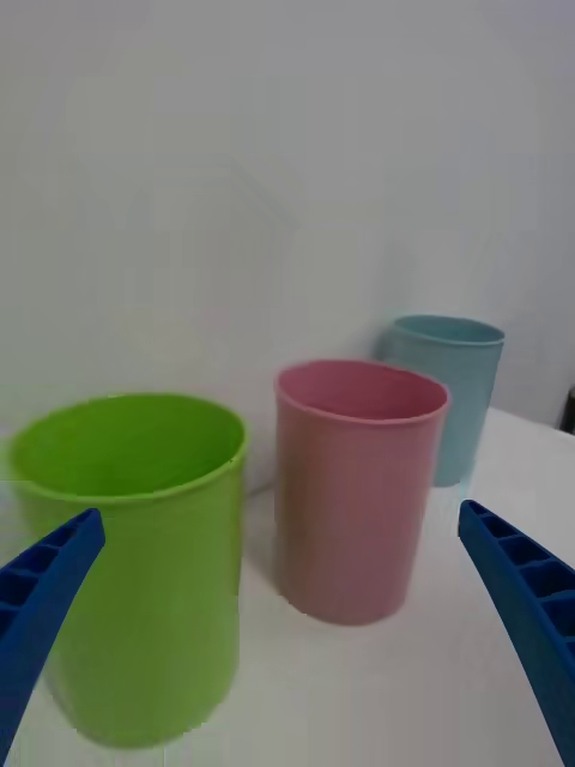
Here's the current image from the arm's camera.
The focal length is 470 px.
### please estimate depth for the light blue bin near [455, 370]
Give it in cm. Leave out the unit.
63.4

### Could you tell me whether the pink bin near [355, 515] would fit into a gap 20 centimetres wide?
yes

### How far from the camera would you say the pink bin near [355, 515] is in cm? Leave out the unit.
40.9

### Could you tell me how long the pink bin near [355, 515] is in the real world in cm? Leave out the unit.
26.6

